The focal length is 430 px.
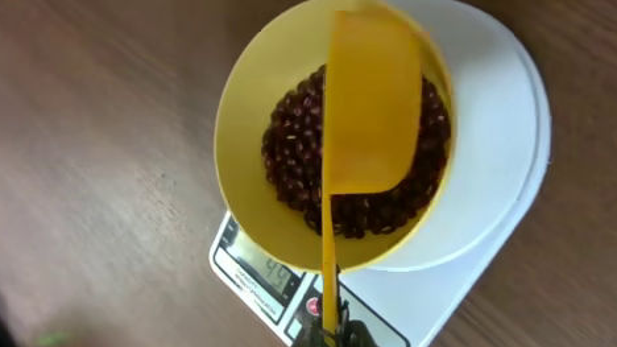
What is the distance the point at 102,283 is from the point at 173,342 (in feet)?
0.318

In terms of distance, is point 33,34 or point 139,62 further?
point 33,34

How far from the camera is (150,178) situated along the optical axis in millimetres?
364

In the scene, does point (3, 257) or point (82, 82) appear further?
point (3, 257)

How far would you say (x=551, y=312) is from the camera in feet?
0.679

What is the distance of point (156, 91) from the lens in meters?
0.366

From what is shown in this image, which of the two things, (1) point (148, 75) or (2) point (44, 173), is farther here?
(2) point (44, 173)

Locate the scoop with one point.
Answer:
(372,93)

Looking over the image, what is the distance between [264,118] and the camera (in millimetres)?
229

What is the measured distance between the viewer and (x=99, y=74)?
406 millimetres

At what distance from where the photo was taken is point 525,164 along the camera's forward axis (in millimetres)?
187

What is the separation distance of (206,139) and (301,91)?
137 mm

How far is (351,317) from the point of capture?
0.792ft

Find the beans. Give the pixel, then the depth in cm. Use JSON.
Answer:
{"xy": [299, 145], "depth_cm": 22.6}

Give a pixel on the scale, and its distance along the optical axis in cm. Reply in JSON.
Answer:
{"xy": [496, 119], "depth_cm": 19.1}

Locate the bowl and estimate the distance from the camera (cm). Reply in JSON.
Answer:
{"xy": [240, 132], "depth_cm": 22.3}

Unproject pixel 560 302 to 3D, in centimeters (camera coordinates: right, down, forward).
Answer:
(12.8, 6.6, 20.5)

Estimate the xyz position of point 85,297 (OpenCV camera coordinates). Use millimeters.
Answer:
(-203, 113, 402)

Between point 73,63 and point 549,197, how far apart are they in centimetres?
42.5

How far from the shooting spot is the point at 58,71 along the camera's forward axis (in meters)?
0.439

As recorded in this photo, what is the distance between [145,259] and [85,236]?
8.3 centimetres
